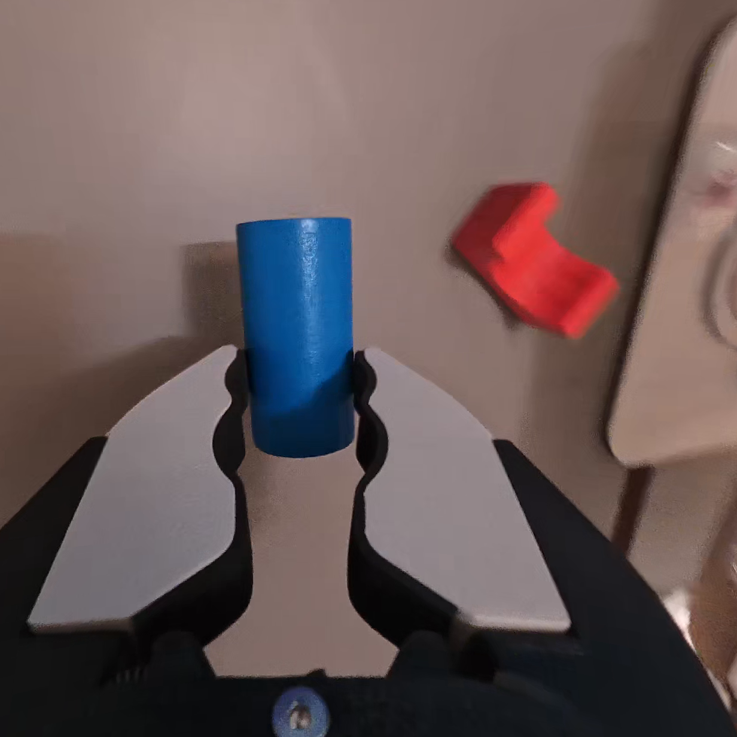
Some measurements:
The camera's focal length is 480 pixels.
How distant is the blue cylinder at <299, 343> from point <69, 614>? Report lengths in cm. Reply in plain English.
Point <69, 614> and the blue cylinder at <299, 343> sit about 7.6 cm from each other.
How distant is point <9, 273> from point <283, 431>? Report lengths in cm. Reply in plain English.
Point <283, 431> and point <9, 273> sit about 10.8 cm from each other.
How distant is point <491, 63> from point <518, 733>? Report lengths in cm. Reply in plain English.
Point <518, 733> and point <491, 63> sit about 21.4 cm from each other.
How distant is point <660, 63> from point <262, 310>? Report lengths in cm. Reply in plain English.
Point <262, 310> and point <660, 63> sit about 22.0 cm from each other.
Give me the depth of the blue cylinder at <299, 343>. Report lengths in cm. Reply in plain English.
The camera is separated from the blue cylinder at <299, 343> by 11.9 cm.
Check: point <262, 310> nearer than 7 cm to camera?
No.
